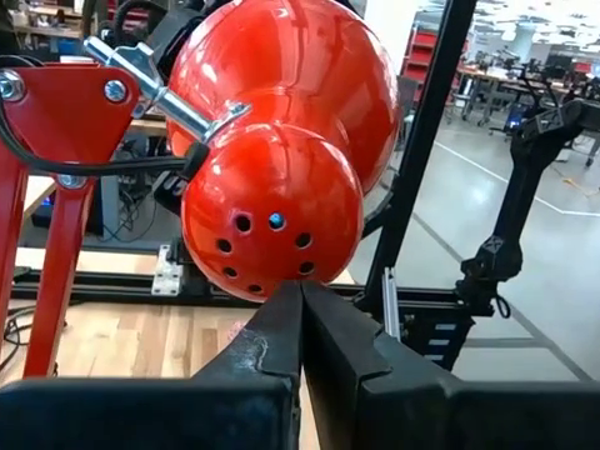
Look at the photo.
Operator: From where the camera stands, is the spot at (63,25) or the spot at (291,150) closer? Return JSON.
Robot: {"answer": "spot at (291,150)"}
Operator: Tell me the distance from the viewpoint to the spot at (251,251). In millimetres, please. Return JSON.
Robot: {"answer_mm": 132}
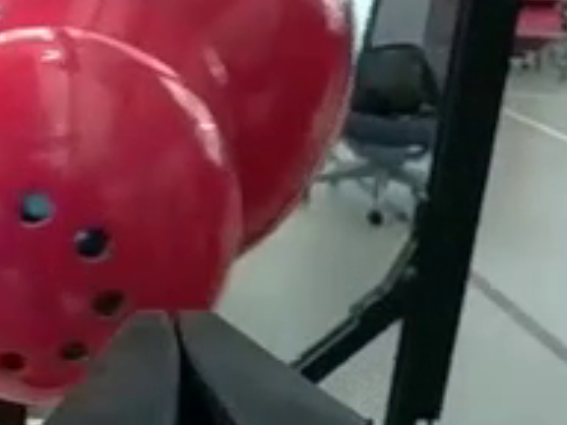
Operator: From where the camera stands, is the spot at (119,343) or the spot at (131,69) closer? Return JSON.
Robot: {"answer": "spot at (119,343)"}
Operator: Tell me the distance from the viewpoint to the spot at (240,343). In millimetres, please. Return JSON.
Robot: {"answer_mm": 95}
